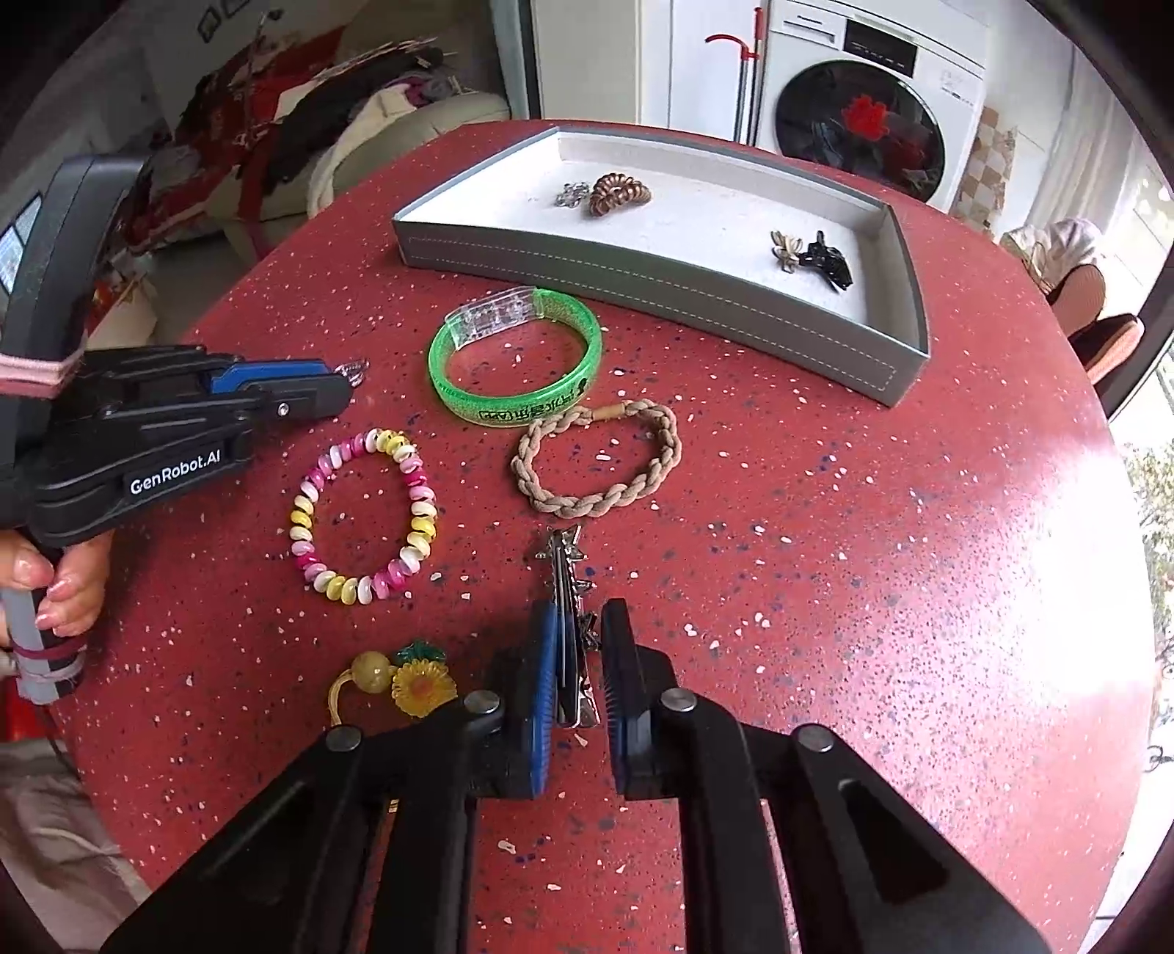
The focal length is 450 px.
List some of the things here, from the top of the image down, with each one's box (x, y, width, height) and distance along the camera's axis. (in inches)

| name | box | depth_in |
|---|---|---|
| gray shallow box | [393, 124, 536, 282] | 8.8 |
| brown spiral hair tie | [588, 172, 64, 45] | 9.7 |
| black hair clip | [798, 230, 55, 61] | 8.0 |
| green plastic wristband | [429, 288, 173, 139] | 7.5 |
| colorful beaded bracelet | [289, 429, 148, 176] | 5.4 |
| yellow flower hair tie | [327, 640, 130, 86] | 4.6 |

